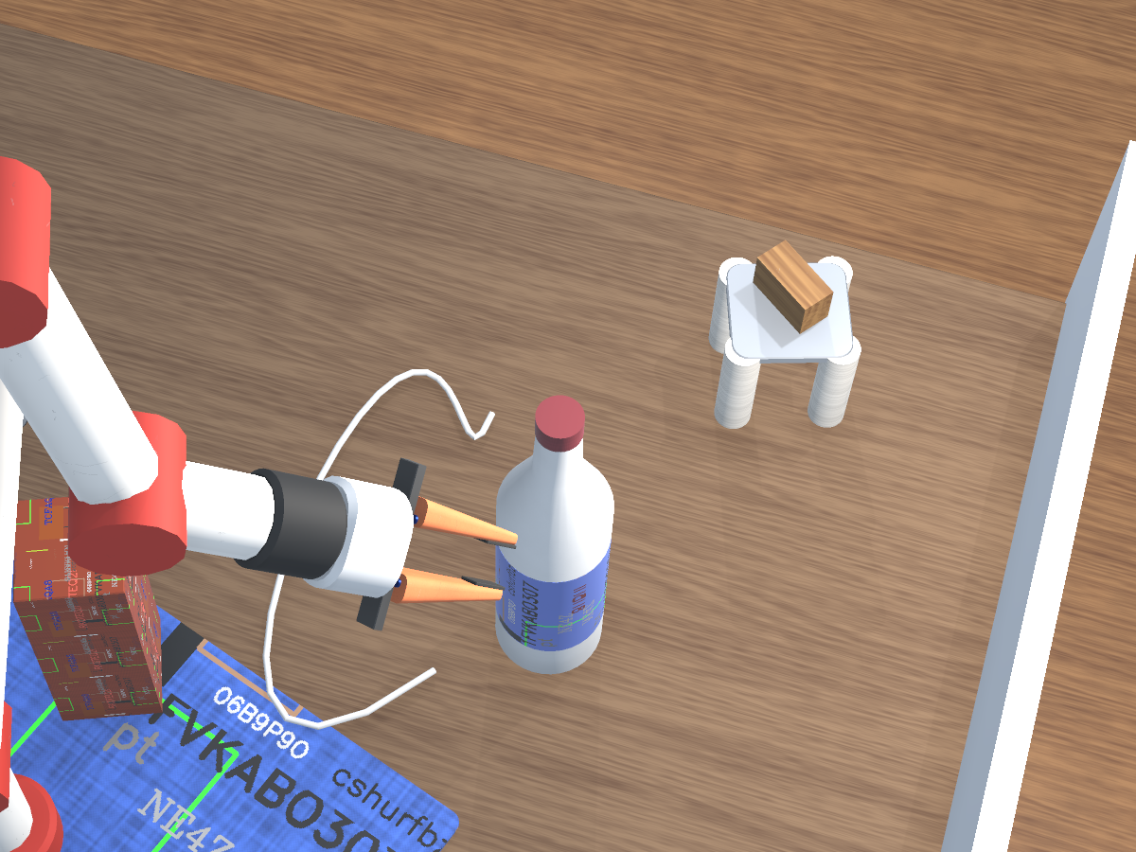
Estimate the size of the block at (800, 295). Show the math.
Real size ≈ 6.3 cm
Endpoints: (763, 254), (822, 319)
Apparent size = √((822 - 763)² + (319 - 254)²) = 88 px
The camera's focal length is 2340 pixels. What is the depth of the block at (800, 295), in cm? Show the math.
Distance = focal length × real size / apparent size = 2340 × 6.3 / 88 = 167.5 cm
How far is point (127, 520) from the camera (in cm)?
108.4
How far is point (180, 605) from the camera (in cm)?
166.5
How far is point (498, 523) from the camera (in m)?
1.50
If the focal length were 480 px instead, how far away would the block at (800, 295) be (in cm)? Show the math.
Distance = focal length × real size / apparent size = 480 × 6.3 / 88 = 34.4 cm
